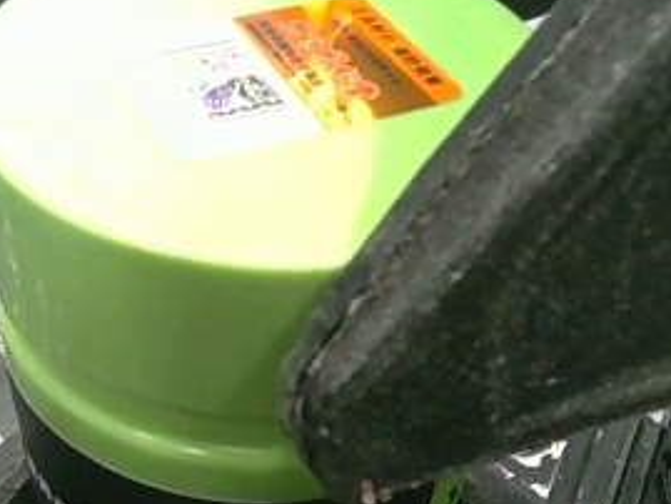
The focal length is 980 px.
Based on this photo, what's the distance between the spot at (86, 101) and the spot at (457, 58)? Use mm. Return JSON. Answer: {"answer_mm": 31}
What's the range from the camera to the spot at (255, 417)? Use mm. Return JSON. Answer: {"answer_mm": 76}
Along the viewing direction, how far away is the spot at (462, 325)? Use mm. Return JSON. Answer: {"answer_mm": 60}
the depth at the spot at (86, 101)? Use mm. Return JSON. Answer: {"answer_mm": 75}
